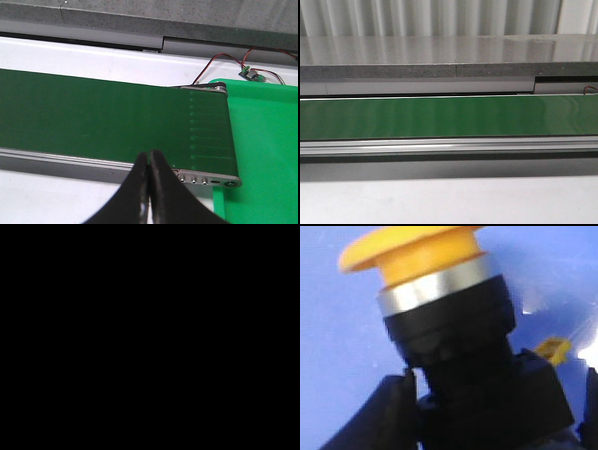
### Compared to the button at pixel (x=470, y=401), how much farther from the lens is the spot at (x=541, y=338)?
About 59 millimeters

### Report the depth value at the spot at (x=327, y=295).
About 177 millimeters

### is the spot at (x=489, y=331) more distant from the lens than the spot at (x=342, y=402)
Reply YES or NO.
NO

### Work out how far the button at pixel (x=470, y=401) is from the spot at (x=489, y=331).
About 15 millimeters

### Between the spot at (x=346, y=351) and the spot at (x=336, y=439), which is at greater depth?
The spot at (x=346, y=351)

